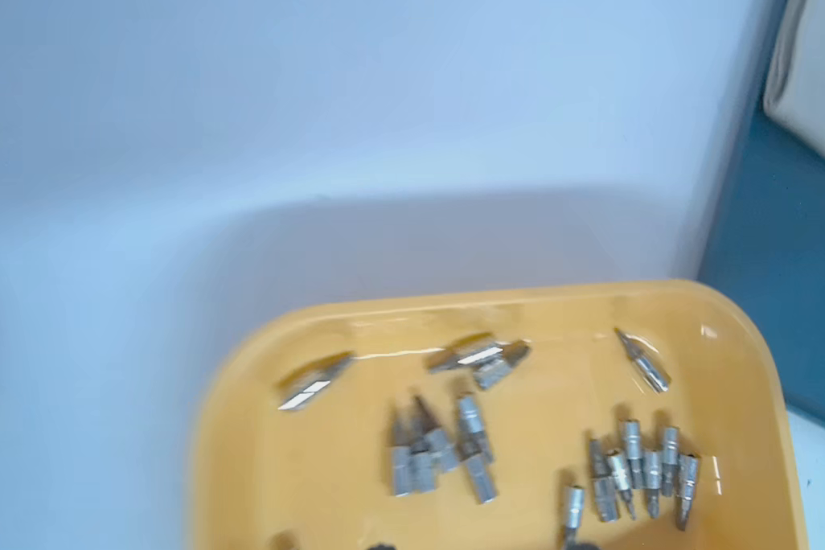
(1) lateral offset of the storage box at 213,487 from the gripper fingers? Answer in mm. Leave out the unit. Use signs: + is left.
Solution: 85
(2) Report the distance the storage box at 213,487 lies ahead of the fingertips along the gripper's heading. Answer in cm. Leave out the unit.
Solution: 8.2
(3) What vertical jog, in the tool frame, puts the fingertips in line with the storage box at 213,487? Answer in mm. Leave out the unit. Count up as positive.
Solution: -86
